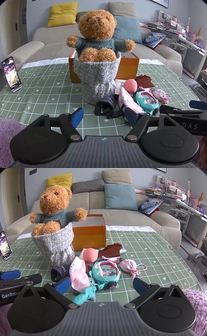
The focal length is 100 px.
In terms of distance to the camera, between the pink cloth at (78,275) and the surface at (122,221) the larger belongs to the surface at (122,221).
From the camera, the pink drawstring pouch at (128,266) is more distant than the surface at (77,210) by 2.2 in.
Looking through the camera, the pink ball at (90,254) is about 12.9 in away.
The pink ball at (90,254) and the surface at (58,205) sit about 7.7 in from each other.
The teal round pouch at (106,272) lies at roughly 12.1 in from the camera.
Seen from the camera, the open orange box at (89,236) lies at a depth of 15.3 in.
The camera sees the dark red cloth at (111,252) at a depth of 14.9 in.
